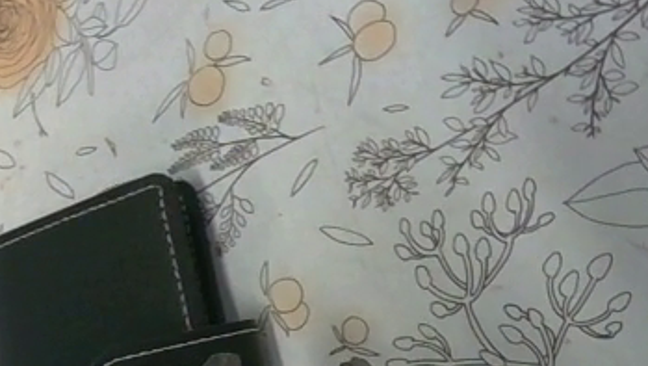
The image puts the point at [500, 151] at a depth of 0.182 m.
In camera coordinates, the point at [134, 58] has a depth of 0.226 m.
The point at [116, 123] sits 0.226 m from the camera.
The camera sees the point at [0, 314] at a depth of 0.219 m.
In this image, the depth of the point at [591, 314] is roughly 0.170 m.
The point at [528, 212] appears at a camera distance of 0.178 m.
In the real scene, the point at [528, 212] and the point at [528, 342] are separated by 0.028 m, point to point.
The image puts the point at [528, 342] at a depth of 0.175 m.
